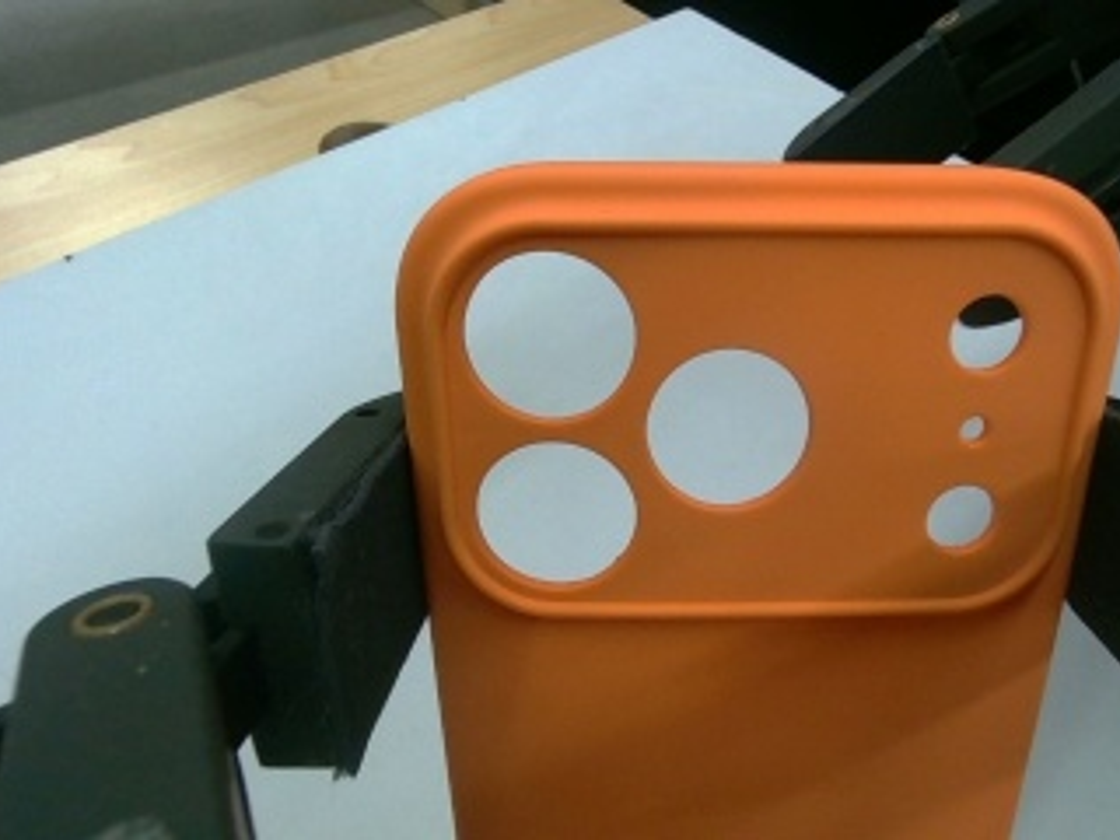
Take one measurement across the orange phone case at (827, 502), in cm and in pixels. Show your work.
True size ~ 6.7 cm
Opposite edges: (421, 502), (1079, 502)
Size in pixels = 1079 - 421 = 658 px
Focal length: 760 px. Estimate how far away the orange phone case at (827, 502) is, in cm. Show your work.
Distance = focal length * true size / size in pixels = 760 * 6.7 / 658 = 7.7 cm
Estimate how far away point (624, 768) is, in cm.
8.6
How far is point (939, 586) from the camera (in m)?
0.079
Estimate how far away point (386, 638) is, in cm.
7.4
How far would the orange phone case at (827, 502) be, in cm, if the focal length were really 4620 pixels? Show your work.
Distance = focal length * true size / size in pixels = 4620 * 6.7 / 658 = 47.0 cm
